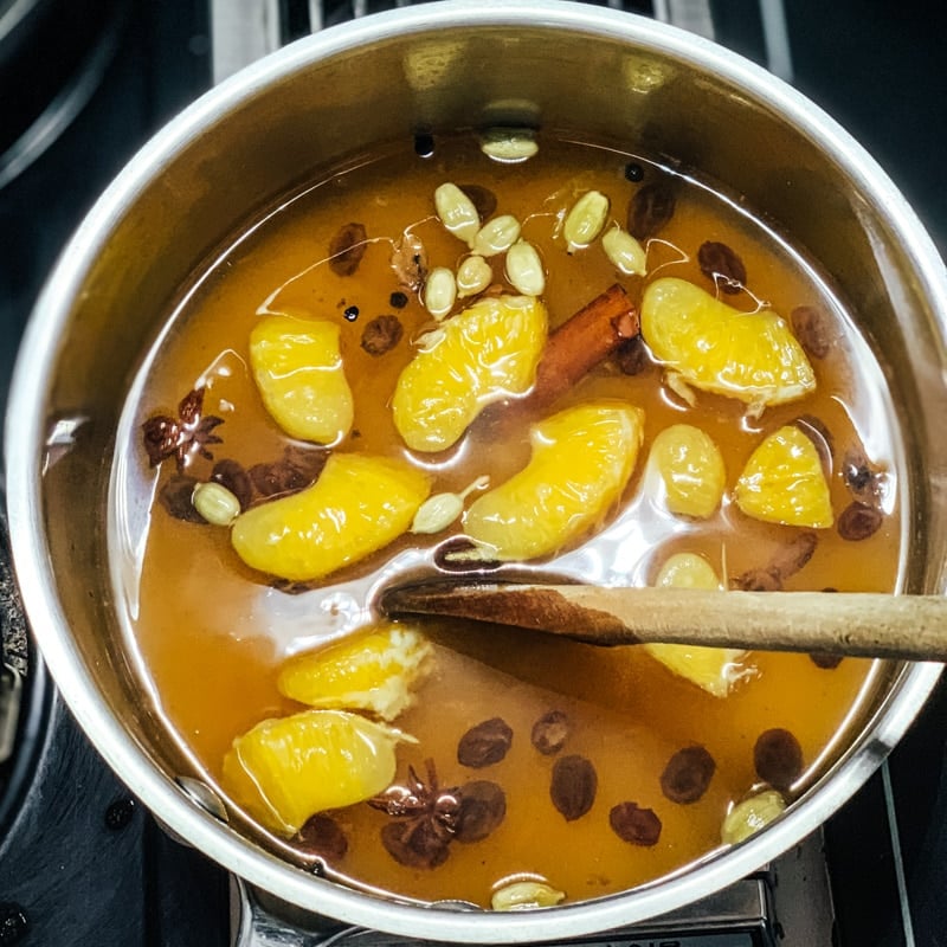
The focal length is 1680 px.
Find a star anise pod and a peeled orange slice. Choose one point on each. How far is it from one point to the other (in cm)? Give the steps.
Star anise pod: pixel (419, 818), depth: about 36.1 cm
Peeled orange slice: pixel (330, 517), depth: about 36.3 cm
Gap in the image plane: about 6.7 cm
Depth gap = 36.3 - 36.1 = 0.2 cm
Straight-line distance = sqrt(gap in the image plane^2 + depth gap^2) = sqrt(6.7^2 + 0.2^2) = 6.7 cm
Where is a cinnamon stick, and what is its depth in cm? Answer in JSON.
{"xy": [582, 345], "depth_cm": 37.7}
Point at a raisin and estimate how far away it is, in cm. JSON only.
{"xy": [416, 843], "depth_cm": 36.1}
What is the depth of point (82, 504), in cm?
37.1
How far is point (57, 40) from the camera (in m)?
0.39
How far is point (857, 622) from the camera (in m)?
0.30
